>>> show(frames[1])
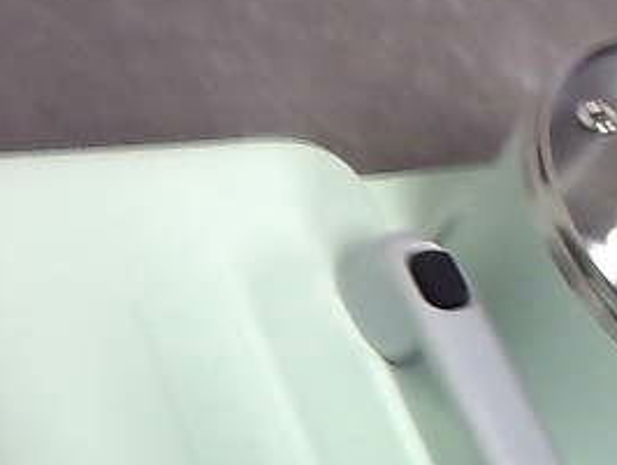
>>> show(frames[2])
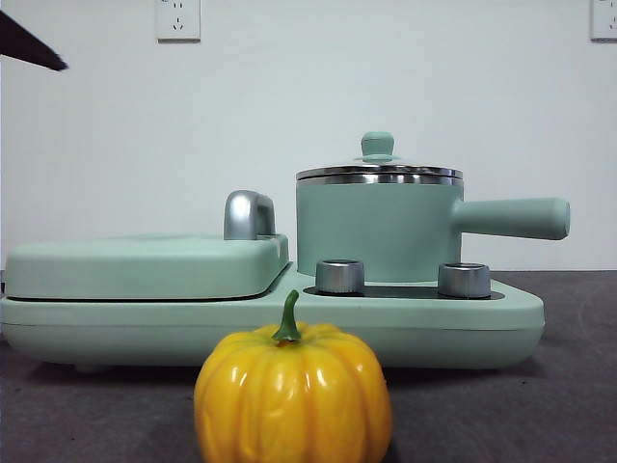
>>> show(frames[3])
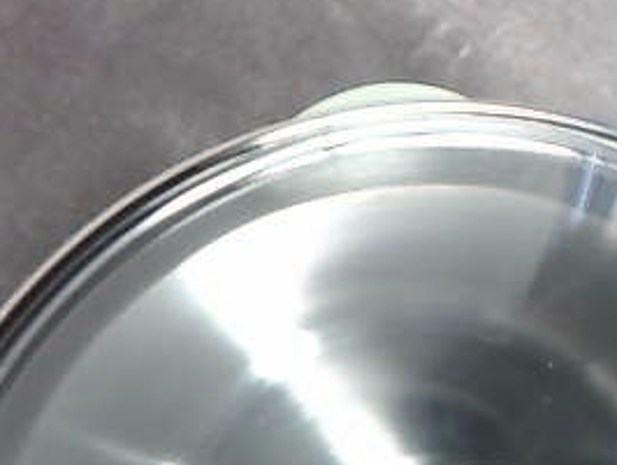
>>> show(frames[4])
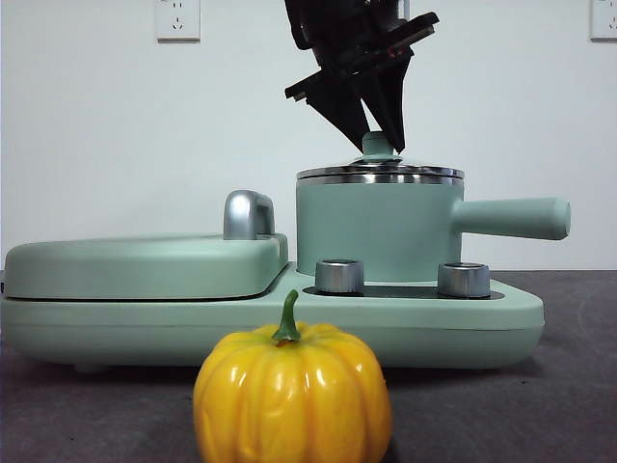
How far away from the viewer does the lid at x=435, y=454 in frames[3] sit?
About 163 mm
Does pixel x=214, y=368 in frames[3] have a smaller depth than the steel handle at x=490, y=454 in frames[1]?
Yes
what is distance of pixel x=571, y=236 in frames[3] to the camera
About 164 mm
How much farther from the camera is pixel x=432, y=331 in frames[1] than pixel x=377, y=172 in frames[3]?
133 mm
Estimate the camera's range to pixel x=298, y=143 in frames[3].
About 160 mm
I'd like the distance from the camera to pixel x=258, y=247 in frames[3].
About 160 mm
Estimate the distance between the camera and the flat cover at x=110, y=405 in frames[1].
About 292 mm
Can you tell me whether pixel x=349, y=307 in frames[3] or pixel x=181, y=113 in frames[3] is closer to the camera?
Pixel x=349, y=307 in frames[3]
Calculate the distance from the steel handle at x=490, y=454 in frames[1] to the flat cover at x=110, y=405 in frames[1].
About 102 mm
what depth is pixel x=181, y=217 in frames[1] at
About 338 mm
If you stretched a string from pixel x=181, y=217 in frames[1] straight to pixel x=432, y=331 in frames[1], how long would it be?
About 90 mm
